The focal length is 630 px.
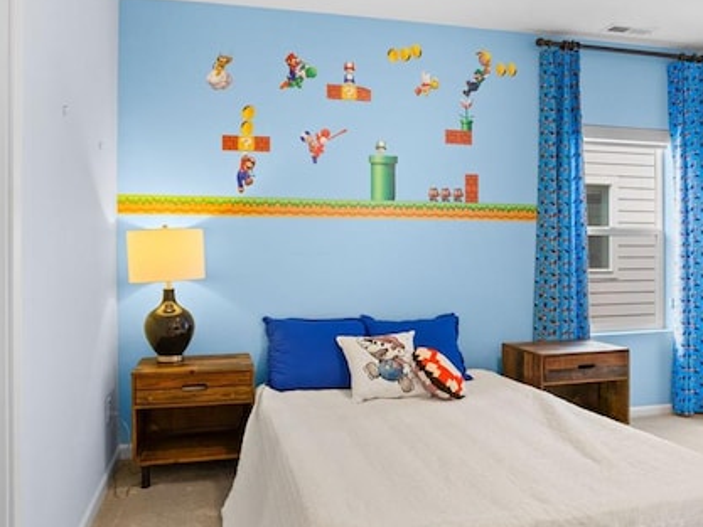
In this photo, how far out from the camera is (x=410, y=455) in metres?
2.36

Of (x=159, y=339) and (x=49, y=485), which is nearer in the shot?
(x=49, y=485)

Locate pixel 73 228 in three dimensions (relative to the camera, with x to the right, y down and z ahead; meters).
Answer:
(-1.09, -0.14, 2.59)

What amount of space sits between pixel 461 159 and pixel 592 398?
71.4 inches

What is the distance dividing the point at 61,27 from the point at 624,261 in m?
3.79

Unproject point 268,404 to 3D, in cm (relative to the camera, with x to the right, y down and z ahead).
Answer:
(-40, 69, 314)

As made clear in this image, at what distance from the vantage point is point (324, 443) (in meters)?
2.52

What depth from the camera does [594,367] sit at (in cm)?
375

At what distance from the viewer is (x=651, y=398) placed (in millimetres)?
4447

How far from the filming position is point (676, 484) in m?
1.99

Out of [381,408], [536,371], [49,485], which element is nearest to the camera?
[49,485]

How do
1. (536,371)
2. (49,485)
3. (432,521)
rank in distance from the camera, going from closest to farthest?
(432,521) < (49,485) < (536,371)

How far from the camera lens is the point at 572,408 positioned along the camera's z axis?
2.94 m

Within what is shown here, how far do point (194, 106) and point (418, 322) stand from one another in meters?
1.84

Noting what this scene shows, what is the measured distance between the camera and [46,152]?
7.17 ft

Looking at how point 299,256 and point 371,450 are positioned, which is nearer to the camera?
point 371,450

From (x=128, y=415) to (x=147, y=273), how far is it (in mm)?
979

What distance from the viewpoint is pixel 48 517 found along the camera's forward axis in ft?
7.28

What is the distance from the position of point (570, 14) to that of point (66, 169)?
9.95ft

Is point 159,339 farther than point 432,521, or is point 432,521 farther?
point 159,339

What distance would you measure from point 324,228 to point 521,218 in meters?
1.34

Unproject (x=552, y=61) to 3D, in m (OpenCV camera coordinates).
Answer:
(1.34, -1.35, 4.13)

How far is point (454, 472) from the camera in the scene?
2.17 metres
